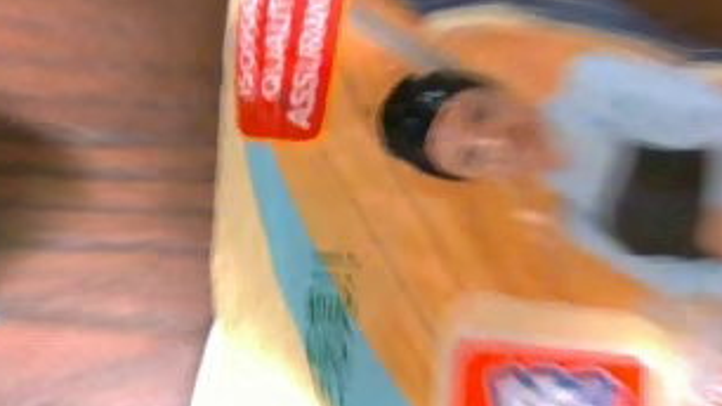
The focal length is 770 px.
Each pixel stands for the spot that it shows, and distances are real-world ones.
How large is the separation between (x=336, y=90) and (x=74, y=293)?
0.239 feet

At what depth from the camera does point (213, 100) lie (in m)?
0.159

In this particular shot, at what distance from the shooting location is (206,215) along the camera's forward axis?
159 millimetres

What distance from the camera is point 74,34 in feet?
0.515

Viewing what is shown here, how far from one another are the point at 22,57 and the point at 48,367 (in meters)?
0.060

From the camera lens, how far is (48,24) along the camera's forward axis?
15.7 cm

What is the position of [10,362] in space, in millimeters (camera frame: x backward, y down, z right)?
(-156, 31, -67)

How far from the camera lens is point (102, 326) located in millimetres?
157

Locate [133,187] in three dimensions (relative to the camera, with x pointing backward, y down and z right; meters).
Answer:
(-0.158, -0.003, -0.044)

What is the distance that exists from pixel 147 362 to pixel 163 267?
1.9 centimetres

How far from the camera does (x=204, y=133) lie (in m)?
0.159

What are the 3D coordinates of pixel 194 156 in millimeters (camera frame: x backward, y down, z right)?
(-159, -9, -32)

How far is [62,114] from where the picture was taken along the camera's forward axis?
0.157m

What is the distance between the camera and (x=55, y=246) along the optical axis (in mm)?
157

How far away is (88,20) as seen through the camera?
157 millimetres
